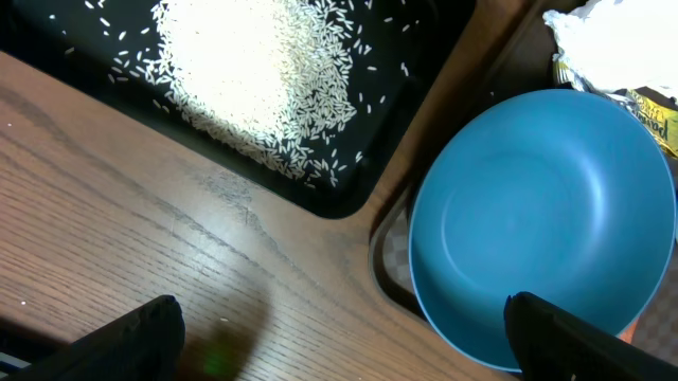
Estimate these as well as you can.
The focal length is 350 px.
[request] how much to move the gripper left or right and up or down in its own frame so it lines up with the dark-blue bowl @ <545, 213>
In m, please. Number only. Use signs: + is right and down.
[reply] 0.170, 0.069
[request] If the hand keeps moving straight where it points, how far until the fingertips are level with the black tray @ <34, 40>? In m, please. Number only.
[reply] 0.171
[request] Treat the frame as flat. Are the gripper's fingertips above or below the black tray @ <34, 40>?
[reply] below
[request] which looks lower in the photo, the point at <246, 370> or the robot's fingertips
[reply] the point at <246, 370>
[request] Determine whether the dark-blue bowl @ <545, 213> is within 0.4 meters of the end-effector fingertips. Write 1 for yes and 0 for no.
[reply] 1
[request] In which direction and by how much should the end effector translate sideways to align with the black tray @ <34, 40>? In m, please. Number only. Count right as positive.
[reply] -0.199
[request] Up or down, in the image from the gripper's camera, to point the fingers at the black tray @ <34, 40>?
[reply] up
